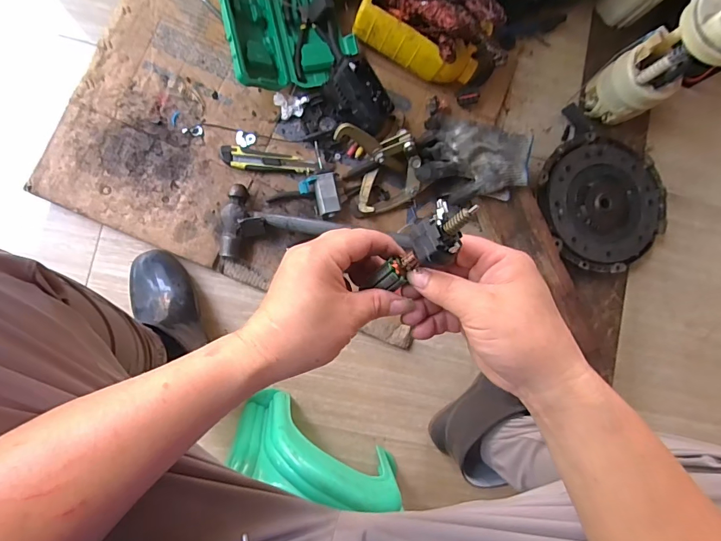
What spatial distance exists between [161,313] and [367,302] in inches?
17.31

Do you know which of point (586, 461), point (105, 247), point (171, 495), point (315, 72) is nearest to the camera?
point (586, 461)

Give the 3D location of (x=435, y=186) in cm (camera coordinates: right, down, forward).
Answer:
(13.0, -14.9, 74.3)

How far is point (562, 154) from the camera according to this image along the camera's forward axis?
791 mm

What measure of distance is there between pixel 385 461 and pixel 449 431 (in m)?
0.112

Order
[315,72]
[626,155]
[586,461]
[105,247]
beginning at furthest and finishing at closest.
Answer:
[626,155], [315,72], [105,247], [586,461]

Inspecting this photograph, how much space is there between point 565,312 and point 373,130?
461mm

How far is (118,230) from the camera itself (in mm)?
662

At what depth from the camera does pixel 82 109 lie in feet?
2.169

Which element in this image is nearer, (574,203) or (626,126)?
(574,203)

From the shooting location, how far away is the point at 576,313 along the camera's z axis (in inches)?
29.53

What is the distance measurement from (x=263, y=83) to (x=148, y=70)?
21.2cm

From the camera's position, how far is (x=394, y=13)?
665mm

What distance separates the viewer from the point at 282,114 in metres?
0.717

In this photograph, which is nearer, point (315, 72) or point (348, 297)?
point (348, 297)

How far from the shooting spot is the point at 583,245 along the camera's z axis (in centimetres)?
77.5

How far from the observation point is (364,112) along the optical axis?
0.692 metres

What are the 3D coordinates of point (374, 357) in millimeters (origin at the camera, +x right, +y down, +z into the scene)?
(22, 150, 724)

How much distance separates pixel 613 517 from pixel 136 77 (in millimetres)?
837

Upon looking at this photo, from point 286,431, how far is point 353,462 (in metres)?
0.226

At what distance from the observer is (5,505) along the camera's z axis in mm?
195

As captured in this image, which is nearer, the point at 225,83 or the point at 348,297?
the point at 348,297

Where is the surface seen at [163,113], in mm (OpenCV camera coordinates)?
(-342, -272, 688)
